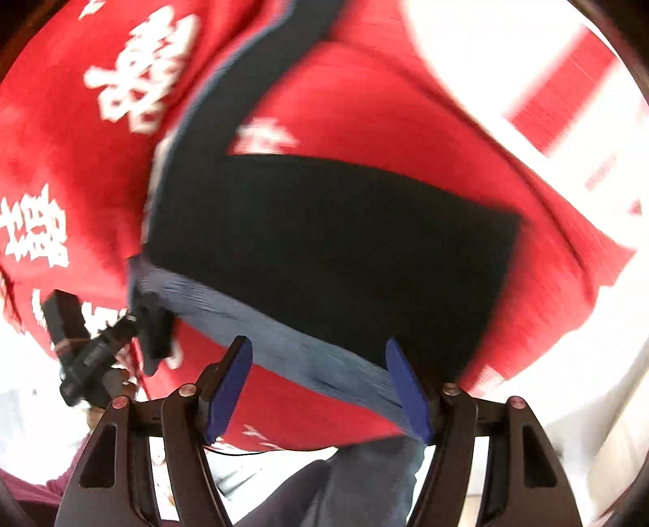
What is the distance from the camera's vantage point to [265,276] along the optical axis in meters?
0.18

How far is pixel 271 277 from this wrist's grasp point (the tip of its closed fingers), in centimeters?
6.8

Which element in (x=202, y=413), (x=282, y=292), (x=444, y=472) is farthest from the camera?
(x=282, y=292)

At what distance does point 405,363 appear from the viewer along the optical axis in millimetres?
82

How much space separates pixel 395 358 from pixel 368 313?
53mm

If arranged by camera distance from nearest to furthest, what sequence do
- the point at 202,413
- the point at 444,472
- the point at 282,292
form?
1. the point at 444,472
2. the point at 202,413
3. the point at 282,292

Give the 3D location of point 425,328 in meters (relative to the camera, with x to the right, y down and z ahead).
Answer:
(0.060, 0.031, 0.136)

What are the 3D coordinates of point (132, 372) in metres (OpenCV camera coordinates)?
(-0.743, 0.375, 0.713)

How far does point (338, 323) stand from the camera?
152mm

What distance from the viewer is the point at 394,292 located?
140mm

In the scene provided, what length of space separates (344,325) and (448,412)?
9.6 cm

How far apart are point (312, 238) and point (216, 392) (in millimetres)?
114

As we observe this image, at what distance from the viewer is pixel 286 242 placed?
168mm

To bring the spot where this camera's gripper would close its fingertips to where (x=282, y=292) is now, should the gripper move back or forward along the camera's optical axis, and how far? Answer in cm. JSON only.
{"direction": "forward", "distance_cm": 3.9}

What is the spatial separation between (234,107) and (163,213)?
0.483ft

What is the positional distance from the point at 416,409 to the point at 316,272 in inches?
4.19

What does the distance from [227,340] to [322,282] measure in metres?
0.10

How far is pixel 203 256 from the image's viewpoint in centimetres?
20.9

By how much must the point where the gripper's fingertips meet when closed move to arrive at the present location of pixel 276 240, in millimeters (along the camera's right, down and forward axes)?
(-33, -62, 43)

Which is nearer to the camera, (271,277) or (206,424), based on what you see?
(206,424)

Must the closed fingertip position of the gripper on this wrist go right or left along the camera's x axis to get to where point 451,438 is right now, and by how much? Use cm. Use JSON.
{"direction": "right", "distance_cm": 3.2}

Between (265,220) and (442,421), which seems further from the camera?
(265,220)

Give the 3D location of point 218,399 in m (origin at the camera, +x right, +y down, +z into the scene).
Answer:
(-0.033, 0.039, 0.068)

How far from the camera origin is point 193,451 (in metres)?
0.04

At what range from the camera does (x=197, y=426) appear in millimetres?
56

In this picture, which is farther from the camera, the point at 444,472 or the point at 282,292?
the point at 282,292

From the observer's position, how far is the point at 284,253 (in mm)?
168
